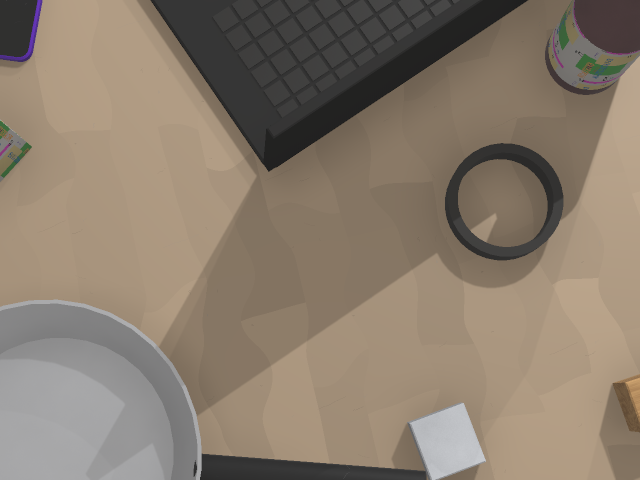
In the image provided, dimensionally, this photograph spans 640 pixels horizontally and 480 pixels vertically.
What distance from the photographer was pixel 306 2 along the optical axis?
88.2 cm

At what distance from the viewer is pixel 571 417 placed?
0.844 metres

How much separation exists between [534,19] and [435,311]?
10.19 inches

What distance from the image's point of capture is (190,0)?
884 mm

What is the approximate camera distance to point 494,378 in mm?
849

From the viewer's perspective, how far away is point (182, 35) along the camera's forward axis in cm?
88.0

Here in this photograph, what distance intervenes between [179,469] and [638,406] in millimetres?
354

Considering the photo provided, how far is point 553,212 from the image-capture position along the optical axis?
84.3 centimetres

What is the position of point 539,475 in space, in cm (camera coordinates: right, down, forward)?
(17.2, 18.5, 83.8)

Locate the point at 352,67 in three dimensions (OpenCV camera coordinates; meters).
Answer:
(0.027, -0.141, 0.873)

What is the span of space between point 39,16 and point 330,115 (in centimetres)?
29.8

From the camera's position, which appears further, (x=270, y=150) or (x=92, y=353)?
(x=92, y=353)

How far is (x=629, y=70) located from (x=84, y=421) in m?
0.527

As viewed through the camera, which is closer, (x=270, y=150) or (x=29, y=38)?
(x=270, y=150)

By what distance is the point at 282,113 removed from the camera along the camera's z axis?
86.8cm

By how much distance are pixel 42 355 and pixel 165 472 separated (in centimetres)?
13.5

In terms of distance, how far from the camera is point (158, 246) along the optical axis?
86.7cm

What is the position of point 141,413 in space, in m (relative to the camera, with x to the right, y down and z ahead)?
(-0.141, 0.137, 0.844)

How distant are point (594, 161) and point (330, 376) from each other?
278mm

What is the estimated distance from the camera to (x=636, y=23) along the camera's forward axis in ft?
2.430
